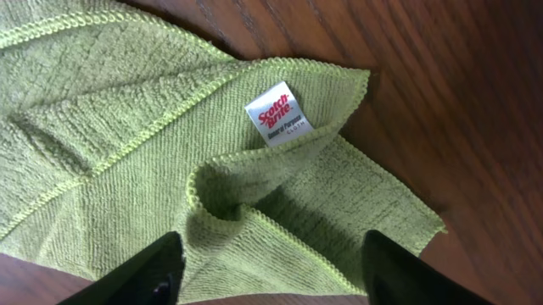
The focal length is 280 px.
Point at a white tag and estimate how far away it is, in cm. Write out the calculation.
Location: (277, 118)
Endpoints: (257, 128), (298, 105)
Apparent span = √((298 - 257)² + (128 - 105)²) = 47 px
Physical span ≈ 2.1 cm
Depth = focal length × physical span / apparent span = 280 × 2.1 / 47 = 12.5 cm
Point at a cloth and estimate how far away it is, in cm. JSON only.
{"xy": [138, 160], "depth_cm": 13.5}
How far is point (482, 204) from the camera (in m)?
0.152
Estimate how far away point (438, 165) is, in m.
0.144
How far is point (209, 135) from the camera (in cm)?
13.1
